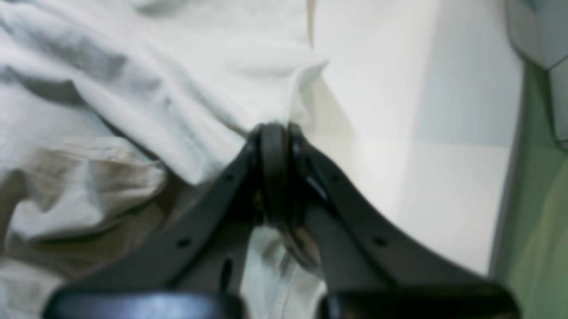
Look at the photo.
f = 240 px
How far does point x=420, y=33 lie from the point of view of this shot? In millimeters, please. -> 278 millimeters
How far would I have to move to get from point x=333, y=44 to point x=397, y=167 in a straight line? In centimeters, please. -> 14.0 centimeters
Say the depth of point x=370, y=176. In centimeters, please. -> 21.5 centimeters
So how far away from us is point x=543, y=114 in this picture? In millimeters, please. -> 276 millimeters
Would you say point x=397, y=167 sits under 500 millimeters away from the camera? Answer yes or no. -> yes
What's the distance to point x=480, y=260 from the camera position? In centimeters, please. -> 21.1 centimeters
